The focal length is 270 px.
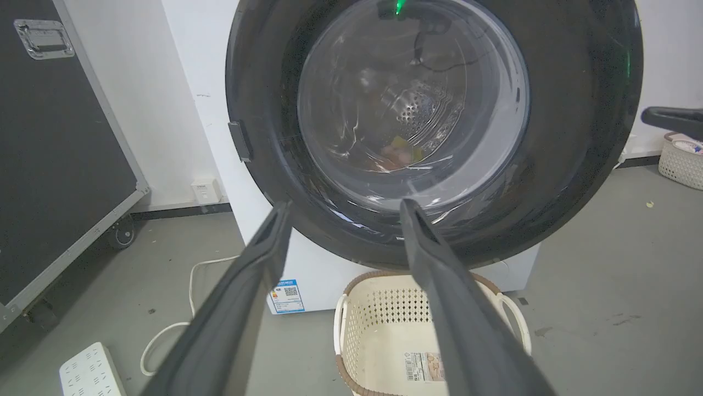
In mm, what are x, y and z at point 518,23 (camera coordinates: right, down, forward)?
(218, -218, 336)

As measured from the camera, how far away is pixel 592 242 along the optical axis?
0.766 meters

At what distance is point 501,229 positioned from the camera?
43.1 centimetres

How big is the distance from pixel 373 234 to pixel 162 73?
3.026ft

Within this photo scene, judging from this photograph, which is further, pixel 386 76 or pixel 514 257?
pixel 514 257

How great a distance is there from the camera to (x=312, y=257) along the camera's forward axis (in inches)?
21.95

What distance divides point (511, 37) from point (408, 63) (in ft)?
0.461

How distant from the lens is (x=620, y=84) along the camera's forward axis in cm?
31.4

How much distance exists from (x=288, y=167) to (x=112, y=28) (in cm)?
90.3

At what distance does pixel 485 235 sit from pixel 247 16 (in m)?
0.466

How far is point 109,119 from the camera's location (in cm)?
92.0

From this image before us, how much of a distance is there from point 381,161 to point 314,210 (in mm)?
150

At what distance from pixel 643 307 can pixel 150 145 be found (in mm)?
1574

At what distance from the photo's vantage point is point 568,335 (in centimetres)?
55.6

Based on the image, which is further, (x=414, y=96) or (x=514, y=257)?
(x=514, y=257)

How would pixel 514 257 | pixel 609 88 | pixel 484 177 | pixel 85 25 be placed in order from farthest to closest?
pixel 85 25 > pixel 514 257 > pixel 484 177 > pixel 609 88

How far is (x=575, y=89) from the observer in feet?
1.151

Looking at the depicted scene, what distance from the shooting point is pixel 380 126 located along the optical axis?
0.464 meters

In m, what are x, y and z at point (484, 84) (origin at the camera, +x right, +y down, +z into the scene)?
(0.209, -0.167, 0.412)

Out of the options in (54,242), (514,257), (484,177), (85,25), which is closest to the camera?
(484,177)

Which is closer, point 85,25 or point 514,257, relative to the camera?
point 514,257

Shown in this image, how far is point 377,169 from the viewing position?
498 millimetres

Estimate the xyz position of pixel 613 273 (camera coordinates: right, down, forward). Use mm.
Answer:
(689, 213, 670)
